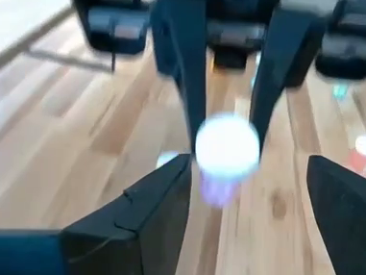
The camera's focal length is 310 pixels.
The lateral correction needed for the cap seen at column 227, row 144 is to the left.
